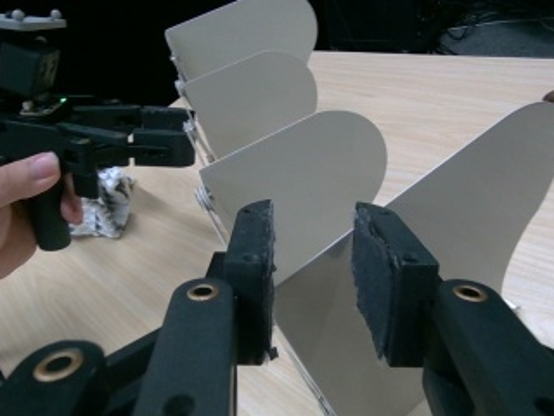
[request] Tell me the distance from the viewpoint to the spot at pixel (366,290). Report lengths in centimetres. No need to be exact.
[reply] 9 centimetres
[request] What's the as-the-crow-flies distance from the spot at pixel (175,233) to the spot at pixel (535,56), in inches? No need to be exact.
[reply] 68 inches
